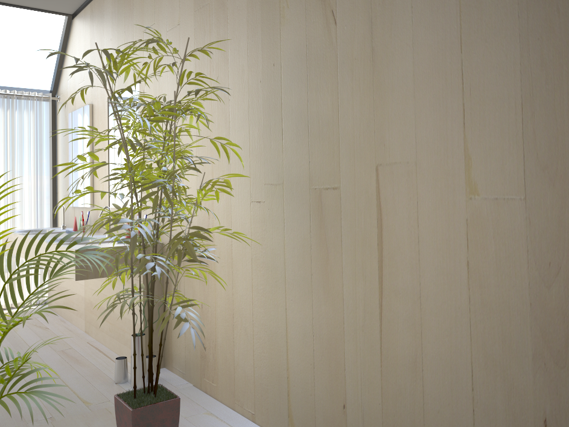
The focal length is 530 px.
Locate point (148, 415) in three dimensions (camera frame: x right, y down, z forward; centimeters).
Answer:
(-52, 77, 212)

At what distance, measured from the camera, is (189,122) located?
7.74 feet

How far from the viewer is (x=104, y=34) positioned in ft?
13.7

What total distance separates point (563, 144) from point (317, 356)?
1.26 meters

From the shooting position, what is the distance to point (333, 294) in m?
2.10

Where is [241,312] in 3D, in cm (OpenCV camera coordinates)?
(-21, 48, 264)

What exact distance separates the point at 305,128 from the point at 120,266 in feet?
3.16

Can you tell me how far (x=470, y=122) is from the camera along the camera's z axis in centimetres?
157

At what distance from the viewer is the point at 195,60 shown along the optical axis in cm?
294

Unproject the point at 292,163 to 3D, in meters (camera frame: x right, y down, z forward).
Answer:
(0.04, -0.21, 2.26)

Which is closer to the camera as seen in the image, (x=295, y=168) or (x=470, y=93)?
(x=470, y=93)

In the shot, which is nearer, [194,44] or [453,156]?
[453,156]

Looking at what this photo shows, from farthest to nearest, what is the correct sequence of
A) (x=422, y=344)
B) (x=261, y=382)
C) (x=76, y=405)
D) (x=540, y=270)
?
(x=76, y=405) → (x=261, y=382) → (x=422, y=344) → (x=540, y=270)

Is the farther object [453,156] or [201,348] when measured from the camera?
[201,348]

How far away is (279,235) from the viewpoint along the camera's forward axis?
93.0 inches

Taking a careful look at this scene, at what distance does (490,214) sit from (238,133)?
1.40 metres

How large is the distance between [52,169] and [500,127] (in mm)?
4900

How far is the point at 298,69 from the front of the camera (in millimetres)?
2203

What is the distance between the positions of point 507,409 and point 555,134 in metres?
0.77

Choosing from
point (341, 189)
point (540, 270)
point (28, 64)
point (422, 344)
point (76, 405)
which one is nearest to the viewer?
point (540, 270)

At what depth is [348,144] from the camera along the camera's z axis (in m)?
1.99

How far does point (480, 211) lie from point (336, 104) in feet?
2.38

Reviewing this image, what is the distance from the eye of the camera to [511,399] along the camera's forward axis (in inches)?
59.8
